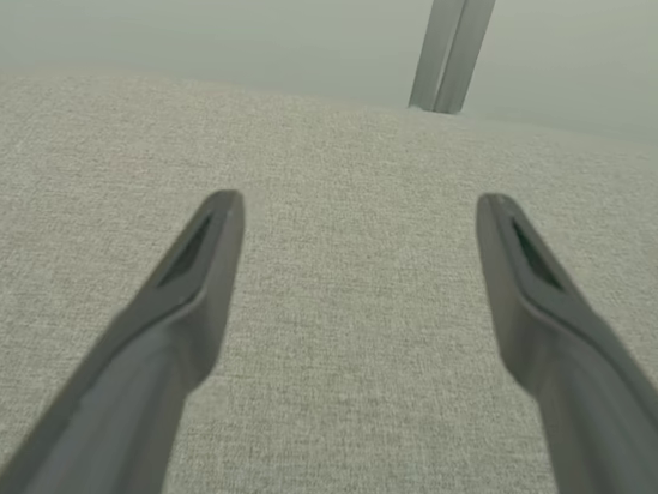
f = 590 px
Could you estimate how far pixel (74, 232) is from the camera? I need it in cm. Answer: Its depth is about 28.3 cm.
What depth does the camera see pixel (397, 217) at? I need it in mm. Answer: It's about 327 mm away.
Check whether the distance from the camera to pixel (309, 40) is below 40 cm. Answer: no
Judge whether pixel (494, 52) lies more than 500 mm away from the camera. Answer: yes
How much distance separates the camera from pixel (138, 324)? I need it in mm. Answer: About 78 mm.
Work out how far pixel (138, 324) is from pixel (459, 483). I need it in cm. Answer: About 17.1 cm, straight-line.
